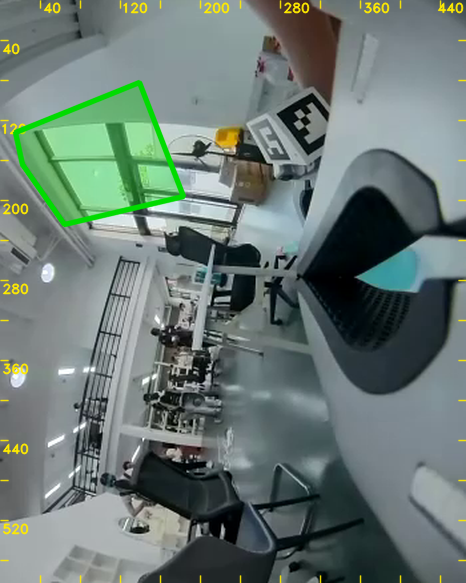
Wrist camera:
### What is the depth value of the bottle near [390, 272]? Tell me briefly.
Relative to the camera, the bottle near [390, 272] sits at a depth of 0.8 ft.

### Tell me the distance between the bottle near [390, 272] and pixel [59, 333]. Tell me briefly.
Going straight from the bottle near [390, 272] to pixel [59, 333] covers 23.1 ft.

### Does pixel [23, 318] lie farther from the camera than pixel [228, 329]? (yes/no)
yes

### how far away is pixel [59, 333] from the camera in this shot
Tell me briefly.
From the viewpoint of this photo, pixel [59, 333] is 15.1 ft away.

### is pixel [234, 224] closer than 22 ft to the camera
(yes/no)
yes

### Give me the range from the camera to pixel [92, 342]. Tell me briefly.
The z-distance from the camera to pixel [92, 342] is 16.1 ft.

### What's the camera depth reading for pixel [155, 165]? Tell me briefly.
Pixel [155, 165] appears at a camera distance of 10.6 ft.

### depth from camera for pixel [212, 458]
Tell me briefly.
From where the picture was taken, pixel [212, 458] is about 10.3 ft away.

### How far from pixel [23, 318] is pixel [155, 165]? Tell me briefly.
Pixel [155, 165] and pixel [23, 318] are 17.4 ft apart.

